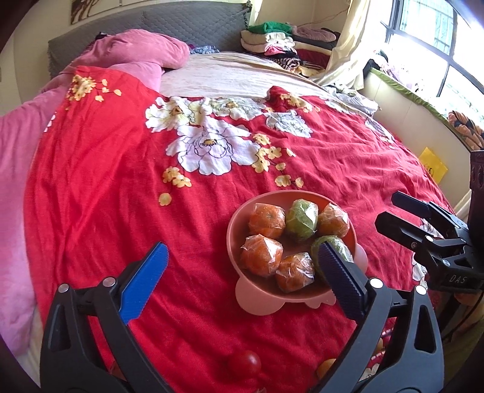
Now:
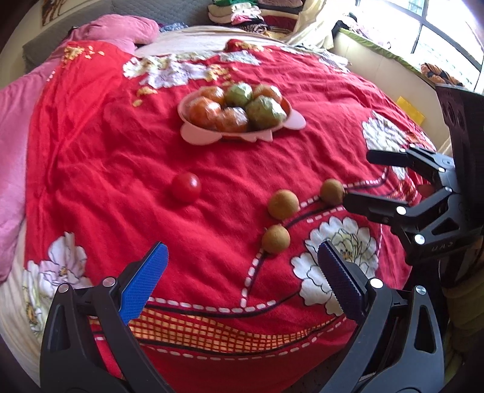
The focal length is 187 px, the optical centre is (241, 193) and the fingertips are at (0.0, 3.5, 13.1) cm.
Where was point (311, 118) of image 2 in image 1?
[372, 252]
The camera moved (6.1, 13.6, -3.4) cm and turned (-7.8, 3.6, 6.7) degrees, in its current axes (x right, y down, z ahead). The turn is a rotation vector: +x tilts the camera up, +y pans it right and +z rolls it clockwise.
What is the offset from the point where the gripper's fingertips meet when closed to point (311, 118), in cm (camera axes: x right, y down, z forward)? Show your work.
Match in image 1: (372, 252)
Lens distortion: too large to triangulate
Estimated depth ≈ 23.7 cm
Right of the camera ≈ 9.9 cm
Down from the camera ≈ -10.7 cm
From the fingertips = (right, down, depth) − fingertips = (9.9, -10.7, 23.7) − (0.0, 3.5, 13.1) = (9.9, -14.2, 10.6) cm
Would the fingertips close on that exact spot? no
